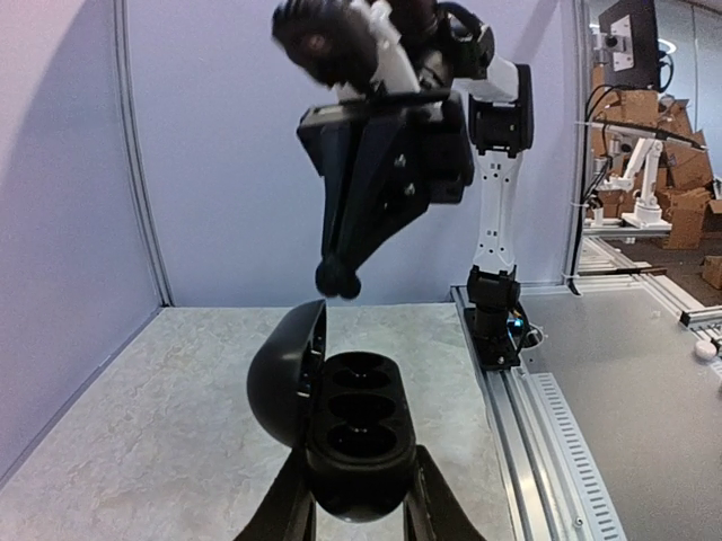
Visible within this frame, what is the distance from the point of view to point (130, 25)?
2.257 feet

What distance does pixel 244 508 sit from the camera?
379 mm

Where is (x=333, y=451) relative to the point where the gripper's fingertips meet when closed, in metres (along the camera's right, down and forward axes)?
(-0.005, -0.015, -0.022)

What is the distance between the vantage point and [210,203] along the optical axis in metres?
0.84

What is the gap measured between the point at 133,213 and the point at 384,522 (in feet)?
2.79

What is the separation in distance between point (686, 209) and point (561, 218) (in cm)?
340.6

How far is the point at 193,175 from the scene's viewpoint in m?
0.82

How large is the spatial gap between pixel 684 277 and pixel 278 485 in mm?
3511

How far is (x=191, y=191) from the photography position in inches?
32.98

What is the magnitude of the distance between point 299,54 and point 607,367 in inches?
25.86

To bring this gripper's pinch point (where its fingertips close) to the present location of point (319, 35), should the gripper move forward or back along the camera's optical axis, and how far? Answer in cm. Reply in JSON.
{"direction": "forward", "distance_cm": 5.9}

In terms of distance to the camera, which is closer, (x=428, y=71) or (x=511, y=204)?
(x=428, y=71)

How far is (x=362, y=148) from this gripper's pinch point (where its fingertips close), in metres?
0.14

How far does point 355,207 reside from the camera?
0.18 m

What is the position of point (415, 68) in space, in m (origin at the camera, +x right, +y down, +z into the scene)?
(0.038, -0.129, 0.228)

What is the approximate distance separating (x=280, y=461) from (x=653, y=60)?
0.91 meters

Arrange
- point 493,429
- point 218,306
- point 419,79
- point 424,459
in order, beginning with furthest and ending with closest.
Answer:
point 218,306, point 493,429, point 419,79, point 424,459

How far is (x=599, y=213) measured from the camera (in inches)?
45.46

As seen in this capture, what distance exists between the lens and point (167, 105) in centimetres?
76.3

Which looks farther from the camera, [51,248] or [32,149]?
[51,248]

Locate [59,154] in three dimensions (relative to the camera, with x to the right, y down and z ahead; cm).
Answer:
(-57.7, -21.2, 56.7)

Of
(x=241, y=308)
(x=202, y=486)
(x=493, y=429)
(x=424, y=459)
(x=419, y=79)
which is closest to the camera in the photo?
(x=424, y=459)

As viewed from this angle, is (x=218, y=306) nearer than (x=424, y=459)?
No

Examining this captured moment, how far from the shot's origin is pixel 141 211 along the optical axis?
84.8cm

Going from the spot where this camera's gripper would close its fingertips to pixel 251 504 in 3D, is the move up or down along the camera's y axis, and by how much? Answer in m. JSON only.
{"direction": "down", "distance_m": 0.233}

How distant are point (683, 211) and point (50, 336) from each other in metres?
4.40

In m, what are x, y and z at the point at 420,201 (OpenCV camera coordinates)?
(0.035, -0.036, 0.213)
